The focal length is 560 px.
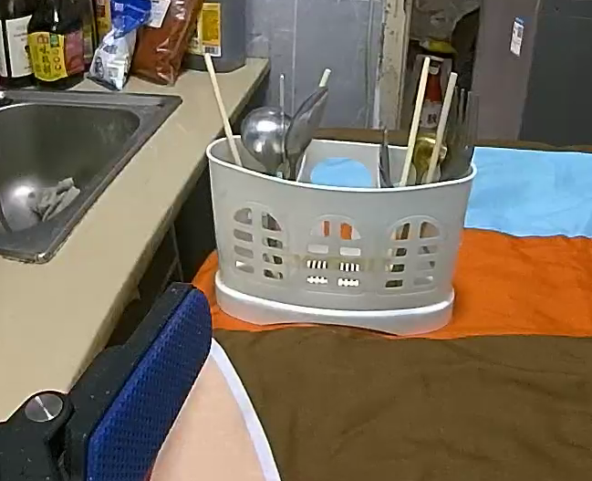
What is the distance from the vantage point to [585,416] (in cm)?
32.7

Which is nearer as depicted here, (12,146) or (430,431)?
(430,431)

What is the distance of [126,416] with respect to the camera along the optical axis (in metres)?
0.086

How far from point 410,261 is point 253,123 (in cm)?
15.2

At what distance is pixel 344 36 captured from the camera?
96.3cm

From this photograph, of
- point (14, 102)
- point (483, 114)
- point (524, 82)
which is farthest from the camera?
point (483, 114)

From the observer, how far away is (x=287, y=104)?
1.046 metres

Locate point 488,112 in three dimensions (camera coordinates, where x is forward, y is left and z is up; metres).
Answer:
(1.620, -0.590, 0.389)

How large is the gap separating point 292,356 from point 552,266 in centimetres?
25.5

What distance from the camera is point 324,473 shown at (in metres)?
0.317

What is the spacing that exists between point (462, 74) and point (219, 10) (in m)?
1.283

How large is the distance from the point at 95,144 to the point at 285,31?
40.2 cm

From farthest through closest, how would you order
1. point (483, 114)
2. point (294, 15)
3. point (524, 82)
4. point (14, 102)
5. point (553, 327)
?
point (483, 114), point (524, 82), point (294, 15), point (14, 102), point (553, 327)

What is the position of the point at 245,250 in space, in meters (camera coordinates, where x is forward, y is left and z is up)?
(0.403, 0.036, -0.008)

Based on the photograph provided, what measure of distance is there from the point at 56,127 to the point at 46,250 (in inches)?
16.51

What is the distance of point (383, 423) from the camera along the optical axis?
0.345m

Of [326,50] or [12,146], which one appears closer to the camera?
[12,146]

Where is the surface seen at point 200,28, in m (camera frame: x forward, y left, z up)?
(0.887, 0.171, 0.345)

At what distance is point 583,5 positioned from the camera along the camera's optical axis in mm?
1159

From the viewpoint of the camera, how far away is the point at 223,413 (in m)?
0.359

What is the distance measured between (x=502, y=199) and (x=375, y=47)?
51.3 cm

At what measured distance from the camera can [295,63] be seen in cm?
100.1

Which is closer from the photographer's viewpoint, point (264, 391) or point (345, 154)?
point (264, 391)
